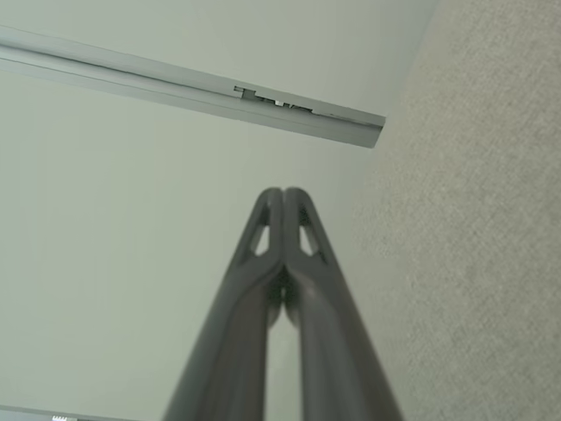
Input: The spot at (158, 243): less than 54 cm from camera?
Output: No
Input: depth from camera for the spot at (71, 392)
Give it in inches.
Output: That's 46.5 in.
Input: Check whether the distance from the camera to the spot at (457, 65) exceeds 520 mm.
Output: No
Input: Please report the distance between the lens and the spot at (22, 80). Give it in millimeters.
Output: Roughly 665 mm from the viewpoint.
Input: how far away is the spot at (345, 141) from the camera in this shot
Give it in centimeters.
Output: Approximately 71.8 cm.
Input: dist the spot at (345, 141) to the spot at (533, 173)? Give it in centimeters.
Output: About 54.0 cm apart.
